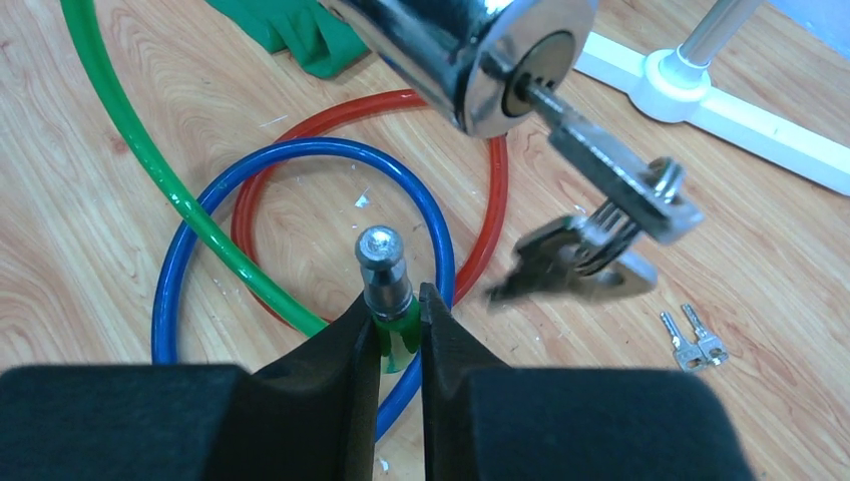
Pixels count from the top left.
The Euclidean distance from the gripper fingertips to the key seen at 713,348 is 0.246 m.
